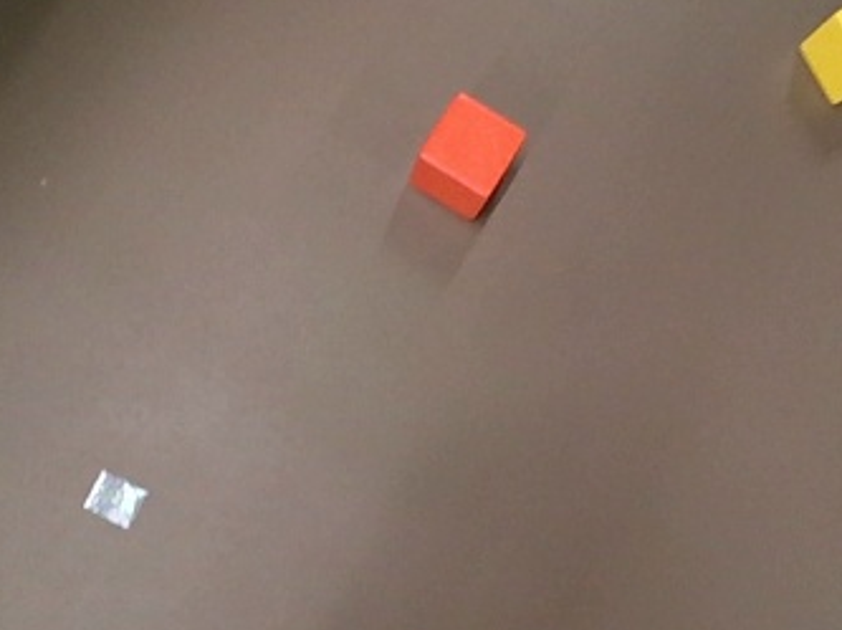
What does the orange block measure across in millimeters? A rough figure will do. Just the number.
50
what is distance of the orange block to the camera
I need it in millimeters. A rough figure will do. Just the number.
586
